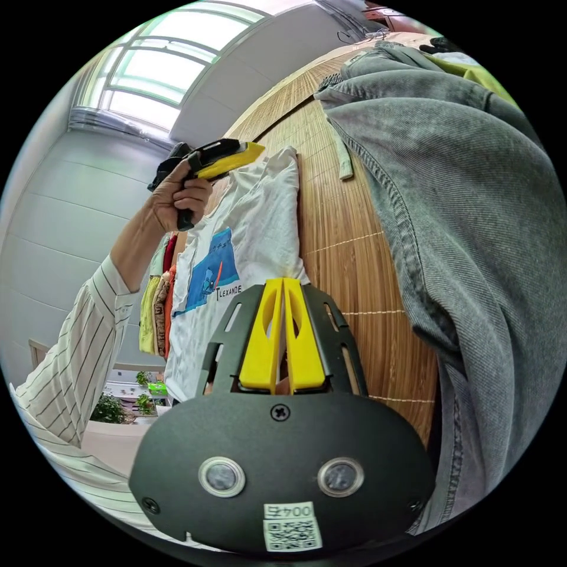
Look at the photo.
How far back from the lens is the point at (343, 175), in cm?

15.8 centimeters

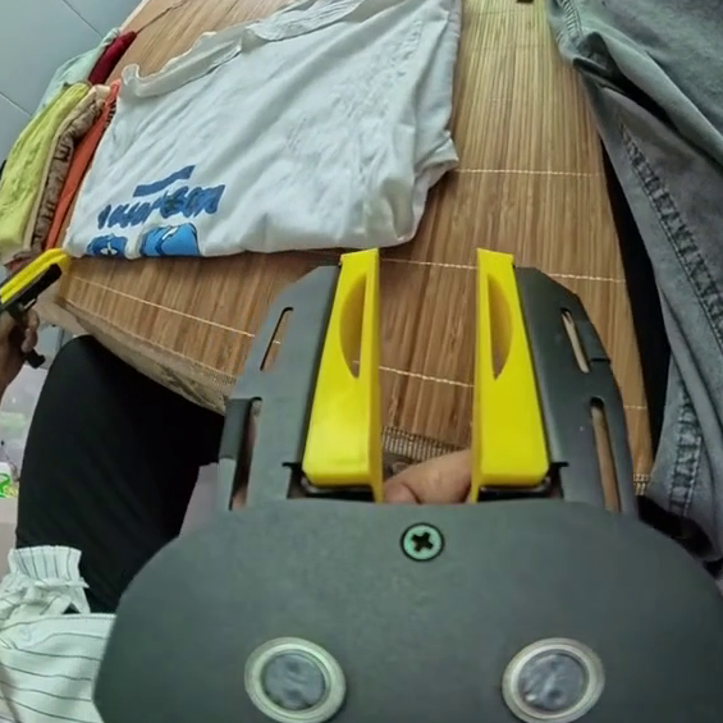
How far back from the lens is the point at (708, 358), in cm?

11.6 centimeters

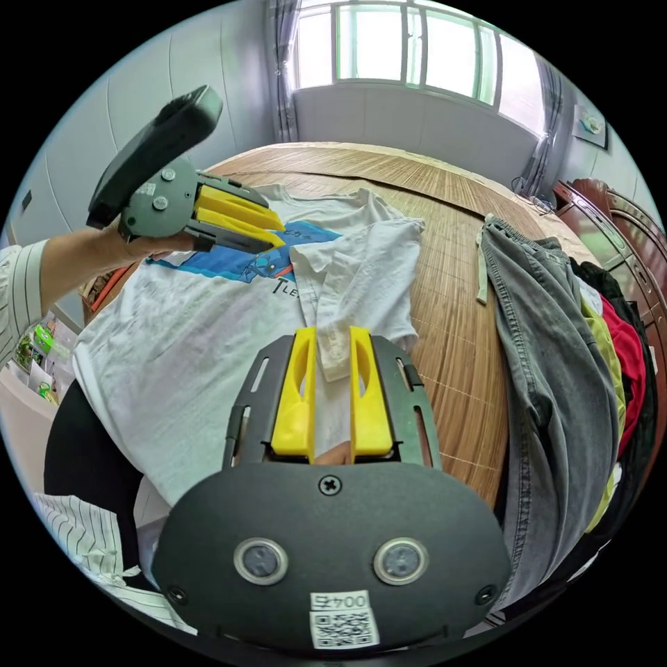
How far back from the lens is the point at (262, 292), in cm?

24.0 centimeters

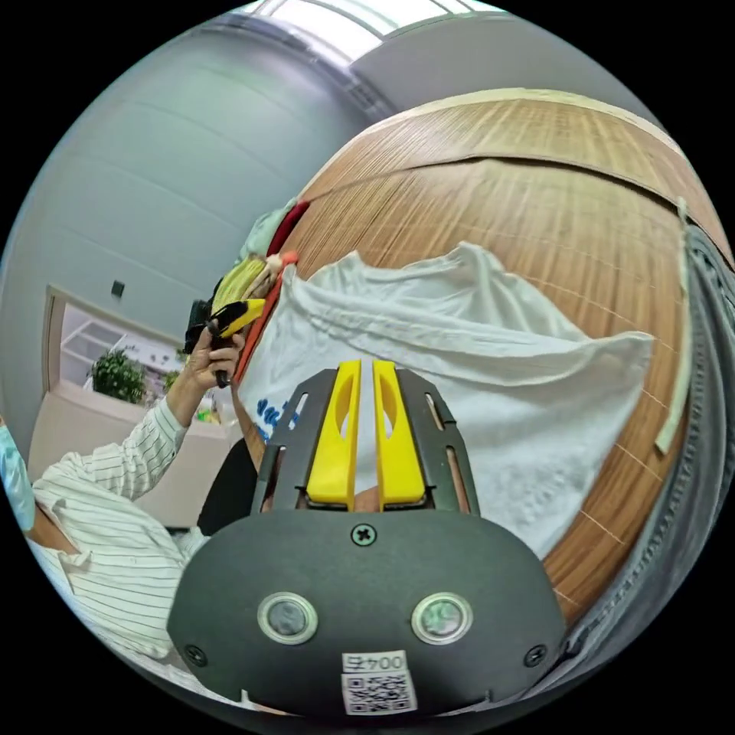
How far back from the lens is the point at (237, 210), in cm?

113.0 centimeters

